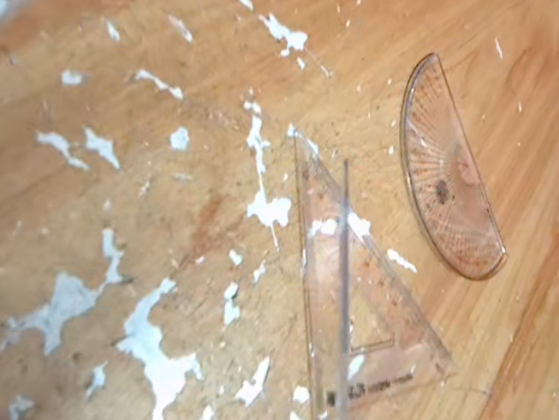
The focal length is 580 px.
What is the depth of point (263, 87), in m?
0.177
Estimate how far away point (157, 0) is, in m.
0.152
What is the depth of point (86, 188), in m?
0.131
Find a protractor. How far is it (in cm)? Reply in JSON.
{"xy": [454, 171], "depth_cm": 25.6}
